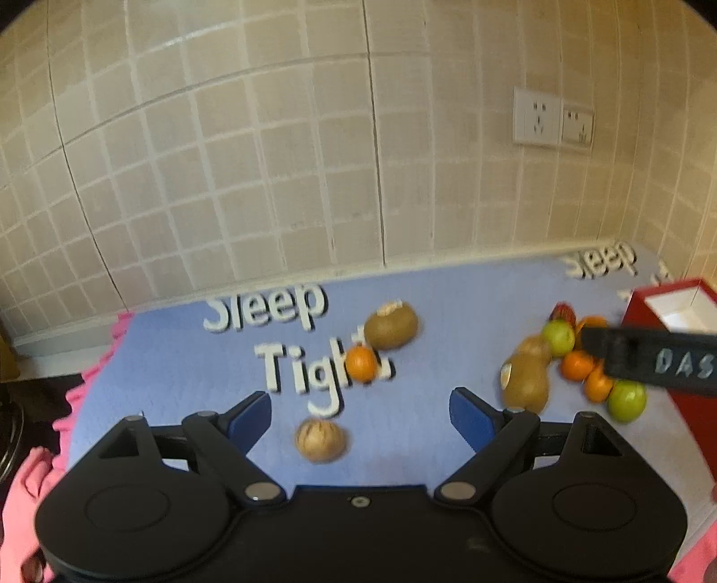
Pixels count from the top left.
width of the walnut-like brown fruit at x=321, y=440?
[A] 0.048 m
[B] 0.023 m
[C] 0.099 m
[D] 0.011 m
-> A
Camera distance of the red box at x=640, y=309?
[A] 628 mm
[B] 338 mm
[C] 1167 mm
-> B
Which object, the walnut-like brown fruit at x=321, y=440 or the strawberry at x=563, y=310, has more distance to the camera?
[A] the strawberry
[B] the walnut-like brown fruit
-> A
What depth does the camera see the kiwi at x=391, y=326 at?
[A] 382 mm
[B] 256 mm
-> A
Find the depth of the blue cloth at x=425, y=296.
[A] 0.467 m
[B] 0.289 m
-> A
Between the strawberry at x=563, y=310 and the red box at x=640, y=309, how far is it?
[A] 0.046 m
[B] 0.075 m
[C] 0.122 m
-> C
